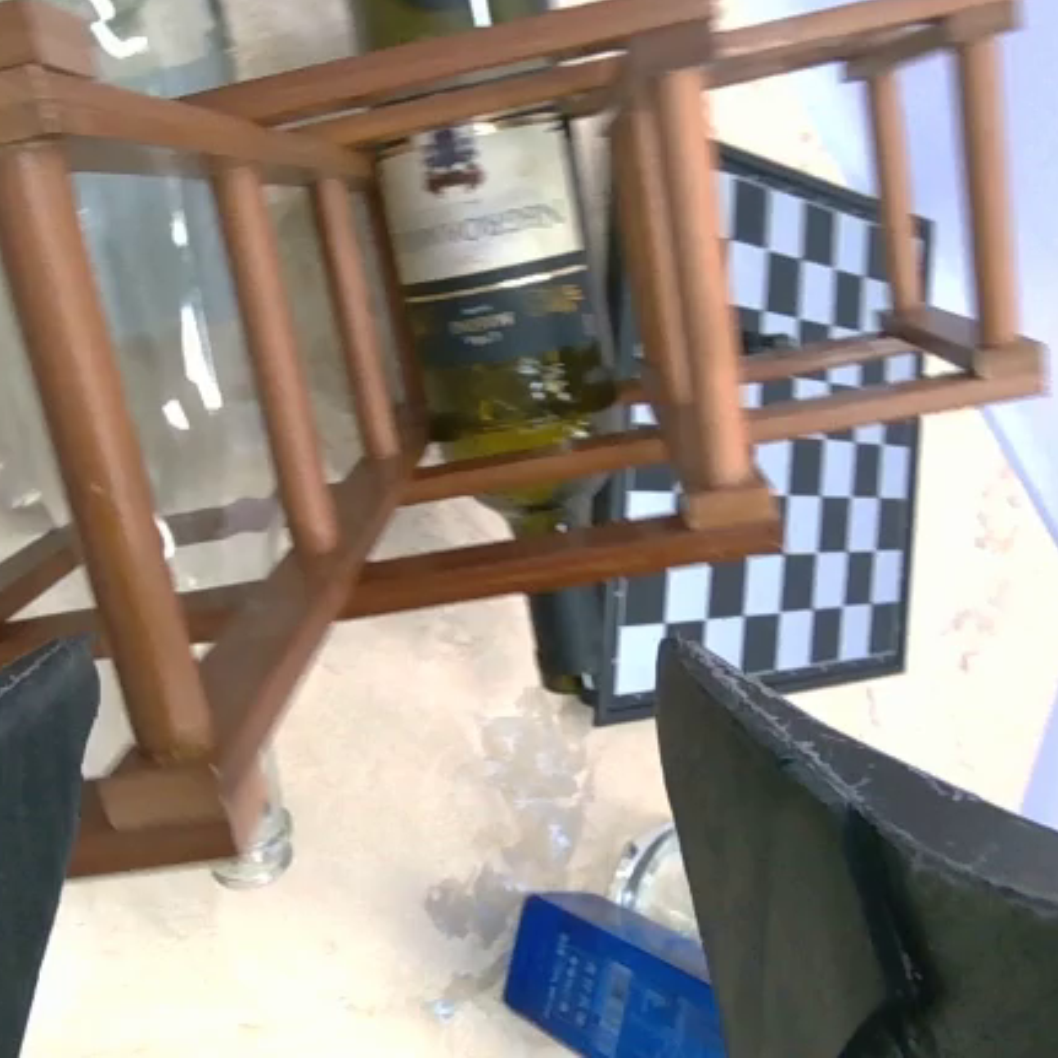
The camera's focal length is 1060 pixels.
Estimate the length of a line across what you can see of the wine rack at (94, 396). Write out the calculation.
Real size: about 13.4 cm
Edges: (191, 98), (240, 840)
Size in the image = sqrt((240 - 191)^2 + (840 - 98)^2) = 744 px
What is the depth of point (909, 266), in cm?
43.5
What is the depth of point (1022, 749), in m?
0.925
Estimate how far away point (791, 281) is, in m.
0.632
